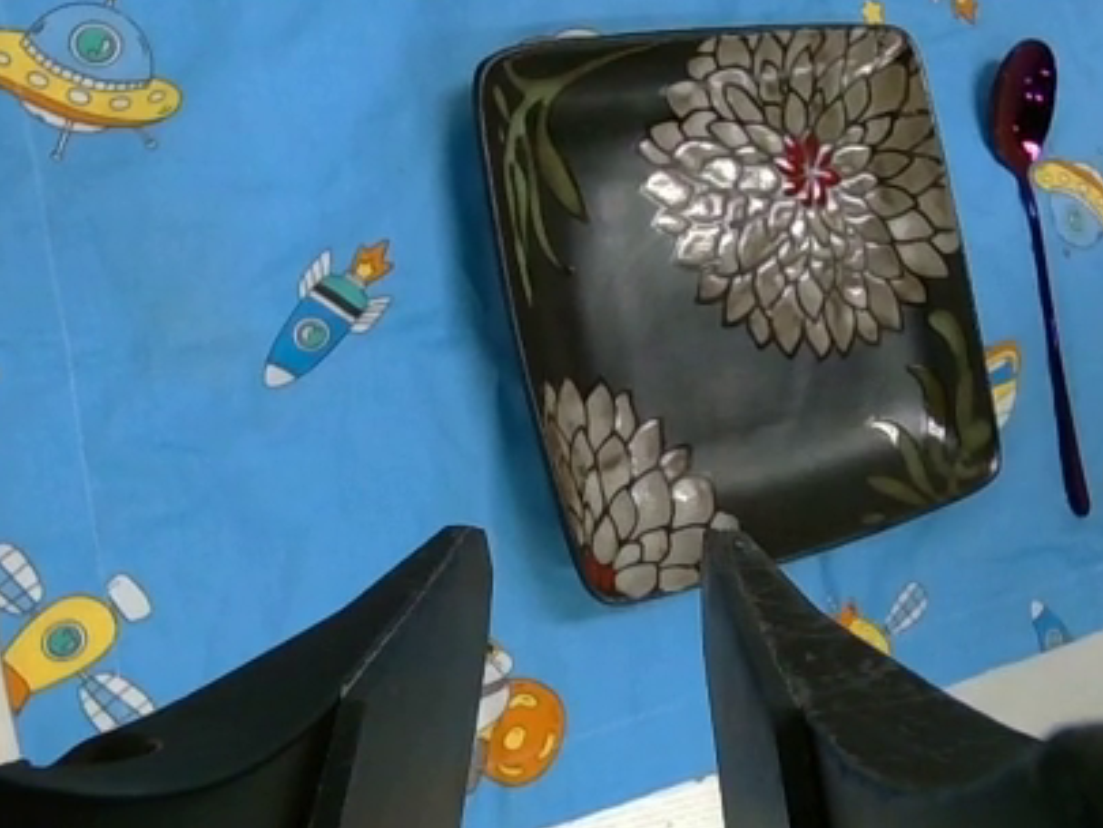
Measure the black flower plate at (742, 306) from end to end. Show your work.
True span ≈ 19.1 cm
Endpoints: (687, 34), (791, 553)
Apparent span = sqrt((791 - 687)^2 + (553 - 34)^2) = 529 px
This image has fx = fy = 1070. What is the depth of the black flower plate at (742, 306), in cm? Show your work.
Depth = focal length * true span / apparent span = 1070 * 19.1 / 529 = 38.6 cm
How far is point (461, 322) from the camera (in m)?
0.362
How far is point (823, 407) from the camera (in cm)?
41.0
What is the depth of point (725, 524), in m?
0.387
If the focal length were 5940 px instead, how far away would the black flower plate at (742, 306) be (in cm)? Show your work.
Depth = focal length * true span / apparent span = 5940 * 19.1 / 529 = 214.5 cm
